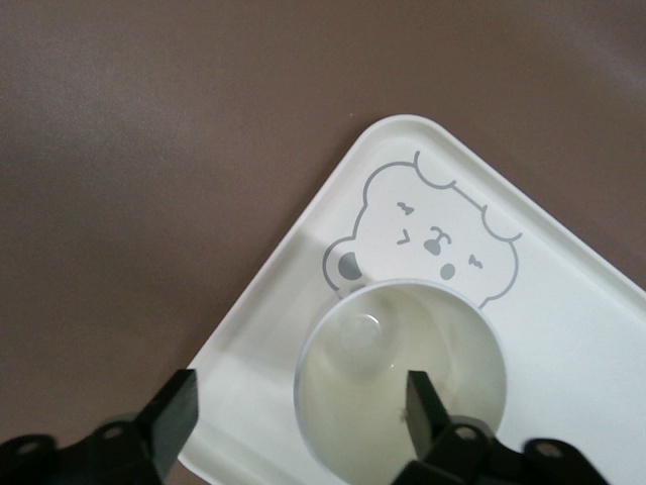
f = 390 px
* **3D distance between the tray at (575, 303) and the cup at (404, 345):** 0.114m
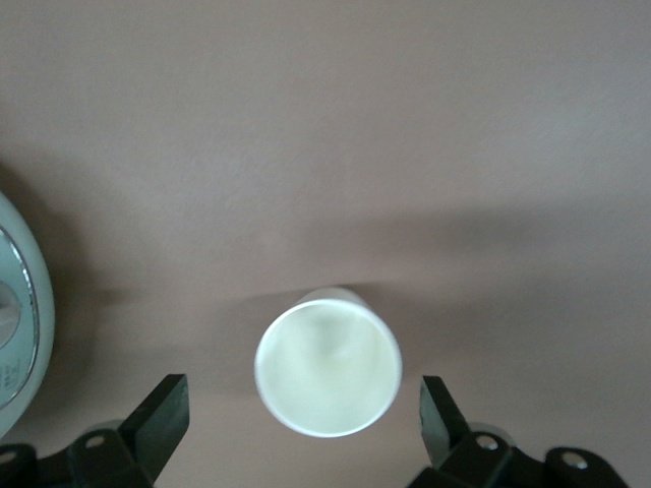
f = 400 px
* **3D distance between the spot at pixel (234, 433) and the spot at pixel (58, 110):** 0.273m
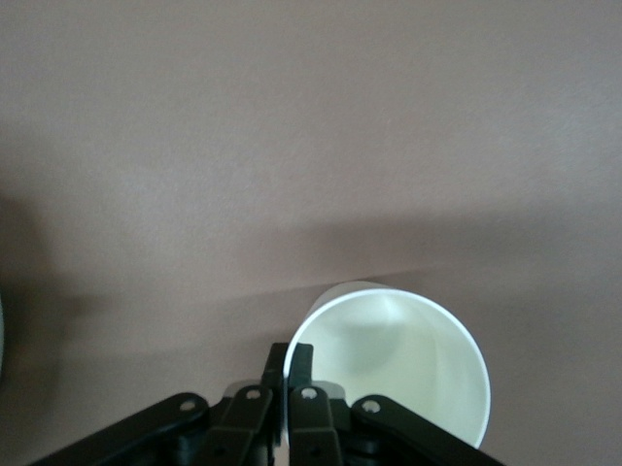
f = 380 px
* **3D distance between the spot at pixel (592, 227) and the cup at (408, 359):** 0.127m
